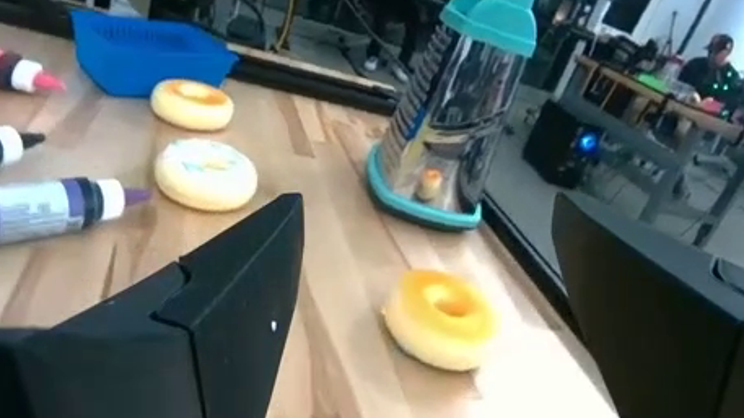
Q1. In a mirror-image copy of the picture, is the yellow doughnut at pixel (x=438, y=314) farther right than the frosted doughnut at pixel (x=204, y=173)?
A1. no

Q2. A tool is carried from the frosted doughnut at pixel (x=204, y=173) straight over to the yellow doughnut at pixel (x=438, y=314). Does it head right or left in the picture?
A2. right

